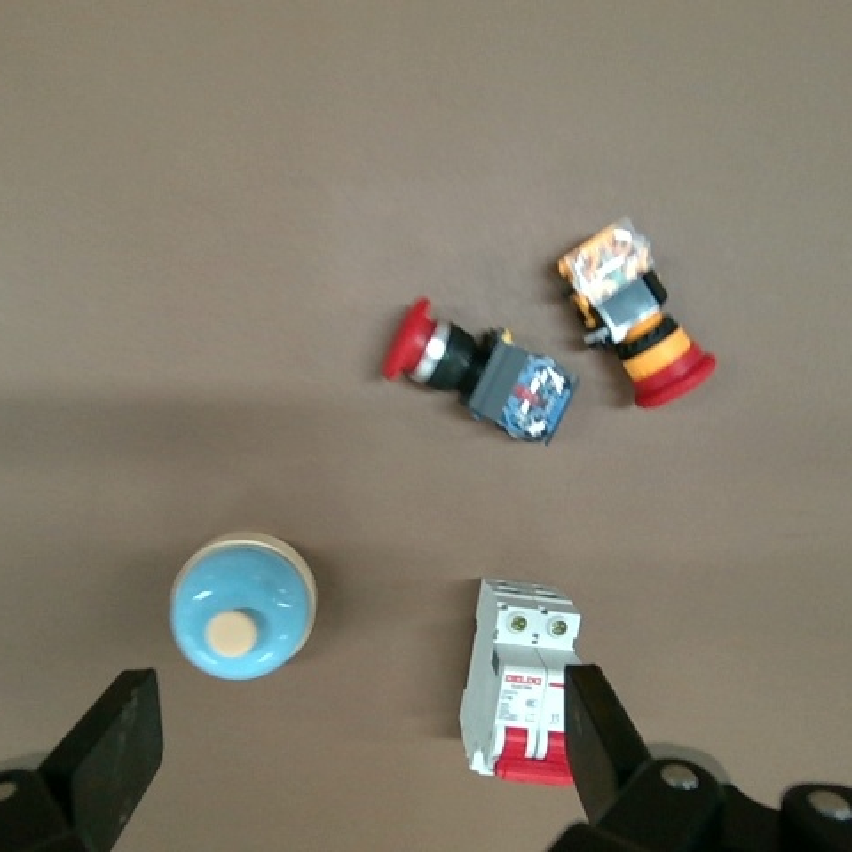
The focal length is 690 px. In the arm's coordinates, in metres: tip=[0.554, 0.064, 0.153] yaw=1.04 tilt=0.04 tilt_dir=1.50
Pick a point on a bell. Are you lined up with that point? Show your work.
Bell: pixel (244, 606)
Where the gripper would land: (368, 522)
Offset right in the image ≈ -0.052 m
Offset up in the image ≈ -0.025 m
Image right, in the arm's axes = (cos(yaw), sin(yaw)) = (cos(1.04), sin(1.04)) = (0.506, 0.862)
Image up, in the arm's axes = (-sin(yaw), cos(yaw)) = (-0.862, 0.506)
Move = offset right · image right + offset up · image up = -0.052 · (0.506, 0.862) + (-0.025) · (-0.862, 0.506) = (-0.005, -0.057) m
New position = tip + move = (0.554, 0.064) + (-0.005, -0.057) = (0.549, 0.007) m
Length of the move = √((-0.005)² + (-0.057)²) = 0.057 m
Lined up (within 0.02 m)? 0.057 ≥ 0.02, so no
